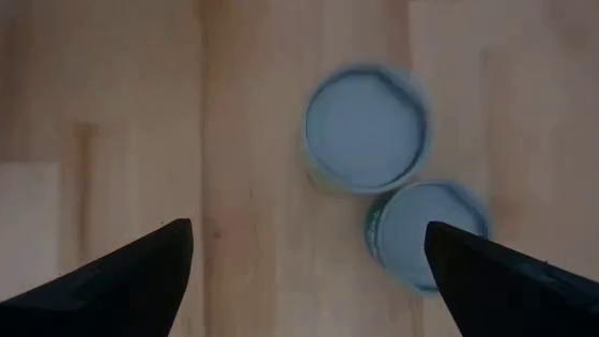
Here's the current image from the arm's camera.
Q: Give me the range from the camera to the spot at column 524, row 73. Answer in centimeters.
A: 23.9 centimeters.
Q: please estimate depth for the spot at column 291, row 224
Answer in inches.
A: Roughly 8.7 inches.
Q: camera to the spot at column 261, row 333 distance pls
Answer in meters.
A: Approximately 0.214 meters.
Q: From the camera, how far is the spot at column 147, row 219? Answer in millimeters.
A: 218 millimeters.
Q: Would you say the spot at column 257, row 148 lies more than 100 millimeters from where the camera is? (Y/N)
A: Y
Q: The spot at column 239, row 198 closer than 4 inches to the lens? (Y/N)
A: N
